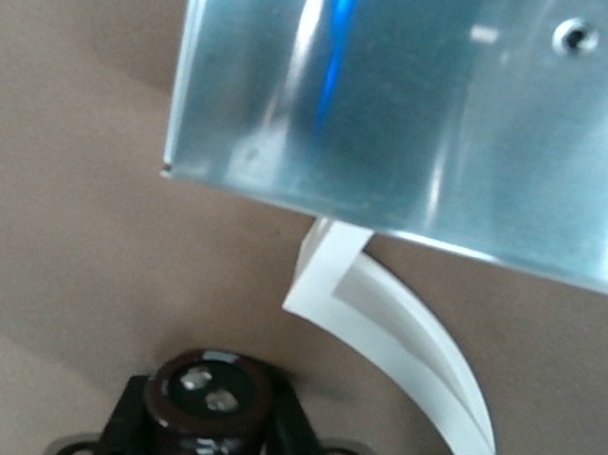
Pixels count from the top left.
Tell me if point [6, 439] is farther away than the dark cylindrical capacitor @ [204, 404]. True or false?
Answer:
true
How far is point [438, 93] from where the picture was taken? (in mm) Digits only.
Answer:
82
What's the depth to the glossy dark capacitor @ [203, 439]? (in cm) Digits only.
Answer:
12.9
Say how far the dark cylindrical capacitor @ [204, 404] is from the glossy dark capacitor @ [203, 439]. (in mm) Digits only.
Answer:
9
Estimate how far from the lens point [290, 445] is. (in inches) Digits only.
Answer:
5.0
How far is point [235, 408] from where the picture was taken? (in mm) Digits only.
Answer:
136
